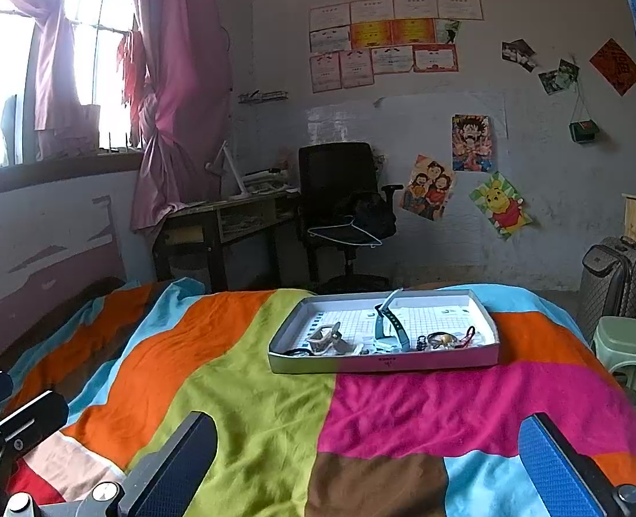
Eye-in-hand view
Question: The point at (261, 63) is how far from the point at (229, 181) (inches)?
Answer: About 41.1 in

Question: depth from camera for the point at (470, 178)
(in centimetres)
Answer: About 208.9 cm

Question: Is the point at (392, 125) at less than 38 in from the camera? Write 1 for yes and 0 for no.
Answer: 0

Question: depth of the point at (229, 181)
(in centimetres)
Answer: About 198.9 cm

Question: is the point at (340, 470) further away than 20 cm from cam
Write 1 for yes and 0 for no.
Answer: 1

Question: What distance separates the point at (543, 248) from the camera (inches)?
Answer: About 79.2 in

